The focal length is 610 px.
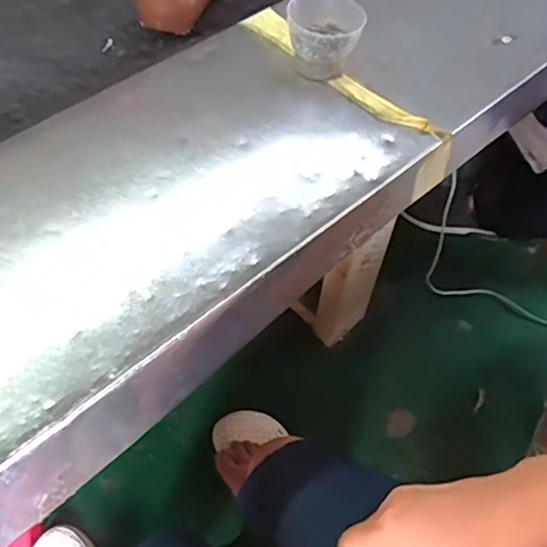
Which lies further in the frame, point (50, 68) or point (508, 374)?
point (508, 374)

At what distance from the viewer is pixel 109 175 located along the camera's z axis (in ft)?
1.491

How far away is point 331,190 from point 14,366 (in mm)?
250

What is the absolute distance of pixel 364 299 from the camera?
104.1cm

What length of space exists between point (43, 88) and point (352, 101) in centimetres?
27.9

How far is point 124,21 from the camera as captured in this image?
0.620 metres

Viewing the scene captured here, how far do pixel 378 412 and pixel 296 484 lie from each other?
0.648 metres

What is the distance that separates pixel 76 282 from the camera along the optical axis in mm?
410

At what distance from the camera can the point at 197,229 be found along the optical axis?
1.440 ft

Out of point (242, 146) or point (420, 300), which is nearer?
point (242, 146)

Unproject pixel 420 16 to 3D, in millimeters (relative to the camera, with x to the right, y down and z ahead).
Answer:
(145, -255, 608)

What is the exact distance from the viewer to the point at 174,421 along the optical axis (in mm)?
996

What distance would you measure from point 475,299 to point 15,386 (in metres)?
0.951

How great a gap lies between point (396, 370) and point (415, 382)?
0.041 m

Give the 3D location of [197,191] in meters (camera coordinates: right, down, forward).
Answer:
(-0.056, -0.061, 0.456)

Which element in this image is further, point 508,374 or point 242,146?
point 508,374

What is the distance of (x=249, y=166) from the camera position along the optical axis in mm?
468

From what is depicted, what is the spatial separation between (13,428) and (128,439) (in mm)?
68

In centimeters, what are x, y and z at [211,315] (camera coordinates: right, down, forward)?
(-4.0, 2.7, 39.4)

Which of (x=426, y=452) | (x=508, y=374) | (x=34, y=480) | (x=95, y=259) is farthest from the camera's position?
(x=508, y=374)

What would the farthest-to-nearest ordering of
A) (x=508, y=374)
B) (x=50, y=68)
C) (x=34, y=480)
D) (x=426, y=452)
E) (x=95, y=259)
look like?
(x=508, y=374) → (x=426, y=452) → (x=50, y=68) → (x=95, y=259) → (x=34, y=480)

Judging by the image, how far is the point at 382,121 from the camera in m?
0.498

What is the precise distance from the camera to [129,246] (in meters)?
0.427
